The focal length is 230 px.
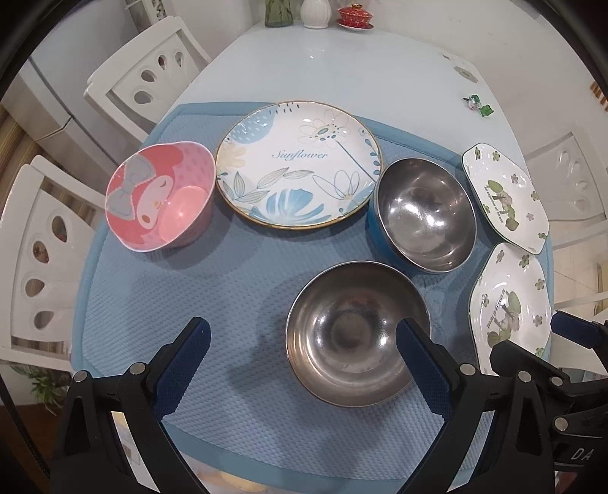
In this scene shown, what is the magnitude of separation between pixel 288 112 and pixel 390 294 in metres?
0.276

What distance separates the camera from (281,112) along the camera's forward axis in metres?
0.291

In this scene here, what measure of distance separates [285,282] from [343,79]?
0.386 m

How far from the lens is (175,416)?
19.0 cm

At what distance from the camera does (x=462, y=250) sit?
202mm

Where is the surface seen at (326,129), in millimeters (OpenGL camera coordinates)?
(35, 173, -292)

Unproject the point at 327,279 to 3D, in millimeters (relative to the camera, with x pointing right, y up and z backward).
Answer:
(23, -23, -204)

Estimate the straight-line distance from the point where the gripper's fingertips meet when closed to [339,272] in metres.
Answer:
0.083

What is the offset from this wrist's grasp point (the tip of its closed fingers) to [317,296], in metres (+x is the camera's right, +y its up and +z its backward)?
(0.014, -0.003, -0.075)

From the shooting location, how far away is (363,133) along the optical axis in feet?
0.895

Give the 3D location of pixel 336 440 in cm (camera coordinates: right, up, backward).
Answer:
(3.7, -19.8, -18.7)

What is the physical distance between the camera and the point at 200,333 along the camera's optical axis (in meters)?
0.097

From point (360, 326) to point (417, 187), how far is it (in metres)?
0.163

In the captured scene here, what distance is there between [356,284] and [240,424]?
0.626ft

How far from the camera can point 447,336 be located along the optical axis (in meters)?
0.218

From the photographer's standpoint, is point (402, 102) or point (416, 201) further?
point (402, 102)

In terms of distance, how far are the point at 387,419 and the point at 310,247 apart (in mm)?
211

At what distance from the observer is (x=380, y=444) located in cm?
18.3

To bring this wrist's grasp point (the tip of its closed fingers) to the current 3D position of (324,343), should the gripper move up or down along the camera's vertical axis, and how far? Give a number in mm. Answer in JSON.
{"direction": "down", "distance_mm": 49}

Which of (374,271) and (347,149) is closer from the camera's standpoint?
(374,271)

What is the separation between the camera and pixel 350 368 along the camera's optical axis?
0.647 feet

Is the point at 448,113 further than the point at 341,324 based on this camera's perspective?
Yes

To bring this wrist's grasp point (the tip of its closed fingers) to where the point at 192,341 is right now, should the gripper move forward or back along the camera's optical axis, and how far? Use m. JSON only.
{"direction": "back", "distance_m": 0.041}

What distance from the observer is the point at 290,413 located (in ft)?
0.647

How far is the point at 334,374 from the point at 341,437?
84mm
